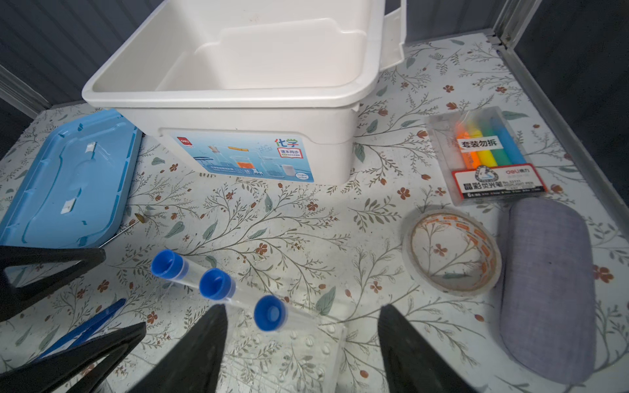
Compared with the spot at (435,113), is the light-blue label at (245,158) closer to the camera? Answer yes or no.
yes
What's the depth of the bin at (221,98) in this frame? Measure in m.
0.193 m
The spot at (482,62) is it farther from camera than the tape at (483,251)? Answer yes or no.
yes
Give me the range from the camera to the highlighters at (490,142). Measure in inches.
11.6 in
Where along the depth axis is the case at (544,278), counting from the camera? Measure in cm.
19.9 cm
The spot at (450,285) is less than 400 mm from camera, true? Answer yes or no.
yes
